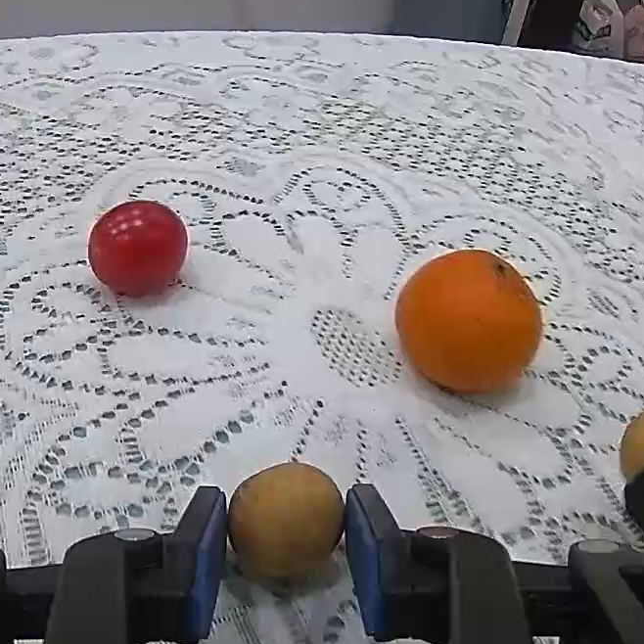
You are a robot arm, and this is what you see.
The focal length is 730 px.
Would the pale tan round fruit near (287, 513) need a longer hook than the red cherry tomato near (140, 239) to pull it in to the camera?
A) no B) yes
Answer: A
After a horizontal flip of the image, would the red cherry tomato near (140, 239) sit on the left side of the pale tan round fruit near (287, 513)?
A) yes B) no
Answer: B
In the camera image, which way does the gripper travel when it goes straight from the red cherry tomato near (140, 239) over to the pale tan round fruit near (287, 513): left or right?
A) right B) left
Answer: A
